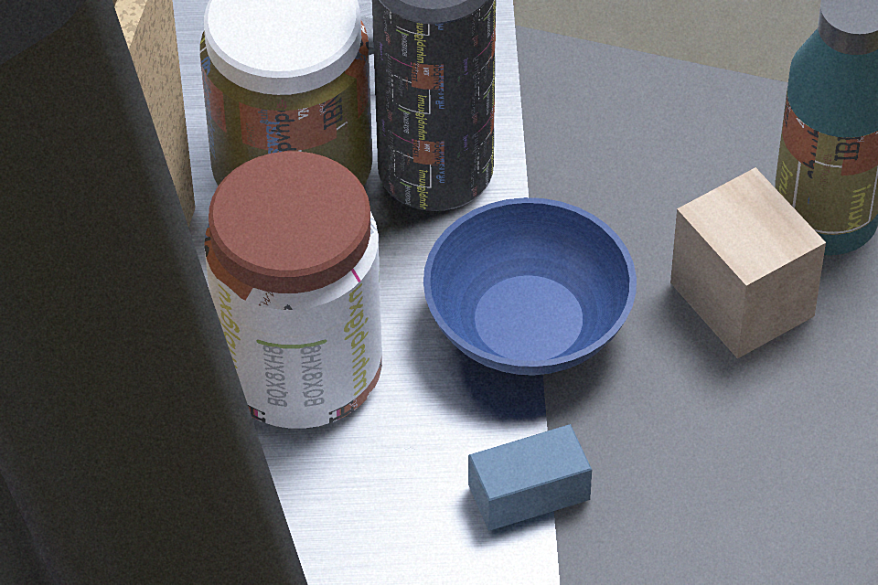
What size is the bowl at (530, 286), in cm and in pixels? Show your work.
Real size ~ 9.2 cm
Endpoints: (423, 286), (636, 286)
Size in pixels = 636 - 423 = 213 px
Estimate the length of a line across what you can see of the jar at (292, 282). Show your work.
Real size ~ 12.3 cm
Endpoints: (288, 151), (297, 428)
Size in pixels = sqrt((297 - 288)**2 + (428 - 151)**2) = 277 px
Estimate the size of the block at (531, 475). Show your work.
Real size ~ 4.9 cm
Endpoints: (473, 494), (586, 459)
Size in pixels = sqrt((586 - 473)**2 + (494 - 459)**2) = 118 px
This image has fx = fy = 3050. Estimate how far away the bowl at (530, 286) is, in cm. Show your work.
Distance = focal length * real size / size in pixels = 3050 * 9.2 / 213 = 131.7 cm
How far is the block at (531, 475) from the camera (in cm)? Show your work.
Distance = focal length * real size / size in pixels = 3050 * 4.9 / 118 = 126.7 cm
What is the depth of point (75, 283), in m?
0.693
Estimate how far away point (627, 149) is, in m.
1.407
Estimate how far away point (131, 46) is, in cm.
122.1
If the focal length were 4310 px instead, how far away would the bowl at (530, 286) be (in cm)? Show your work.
Distance = focal length * real size / size in pixels = 4310 * 9.2 / 213 = 186.2 cm
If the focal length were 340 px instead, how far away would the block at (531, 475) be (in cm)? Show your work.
Distance = focal length * real size / size in pixels = 340 * 4.9 / 118 = 14.1 cm
